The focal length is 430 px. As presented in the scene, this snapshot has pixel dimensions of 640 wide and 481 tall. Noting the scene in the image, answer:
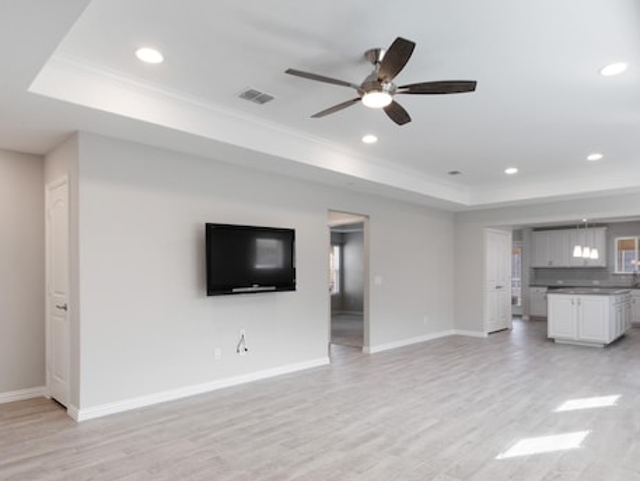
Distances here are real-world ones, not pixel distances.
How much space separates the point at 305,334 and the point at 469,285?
4.17 meters

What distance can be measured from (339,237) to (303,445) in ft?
31.7

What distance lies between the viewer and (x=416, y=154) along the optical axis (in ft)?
17.8

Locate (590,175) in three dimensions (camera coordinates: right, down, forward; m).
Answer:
(4.04, -0.95, 6.18)

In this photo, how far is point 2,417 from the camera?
12.8ft

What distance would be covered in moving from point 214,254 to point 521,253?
9105 millimetres

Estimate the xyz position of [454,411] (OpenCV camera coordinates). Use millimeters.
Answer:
(1233, 1564, 3749)

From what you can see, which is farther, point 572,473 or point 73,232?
point 73,232

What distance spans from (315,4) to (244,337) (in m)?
3.54

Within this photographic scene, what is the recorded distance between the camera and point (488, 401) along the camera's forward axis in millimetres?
4006

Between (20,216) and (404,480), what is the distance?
14.6 feet

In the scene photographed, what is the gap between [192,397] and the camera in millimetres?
4335

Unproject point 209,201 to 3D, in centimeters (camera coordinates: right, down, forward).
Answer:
(-118, -41, 473)

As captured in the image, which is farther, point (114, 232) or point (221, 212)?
point (221, 212)

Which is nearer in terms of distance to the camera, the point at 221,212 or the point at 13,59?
the point at 13,59

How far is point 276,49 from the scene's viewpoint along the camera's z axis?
9.76 ft

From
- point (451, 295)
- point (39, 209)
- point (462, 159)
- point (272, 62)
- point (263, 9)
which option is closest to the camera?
point (263, 9)

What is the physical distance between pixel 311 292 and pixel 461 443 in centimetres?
299

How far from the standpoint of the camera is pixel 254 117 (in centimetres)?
424

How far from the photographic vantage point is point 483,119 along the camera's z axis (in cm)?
411

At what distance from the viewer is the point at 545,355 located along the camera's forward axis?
20.0 feet

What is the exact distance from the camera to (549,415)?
11.7 ft

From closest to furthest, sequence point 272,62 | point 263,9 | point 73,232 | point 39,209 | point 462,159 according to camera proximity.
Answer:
point 263,9 → point 272,62 → point 73,232 → point 39,209 → point 462,159
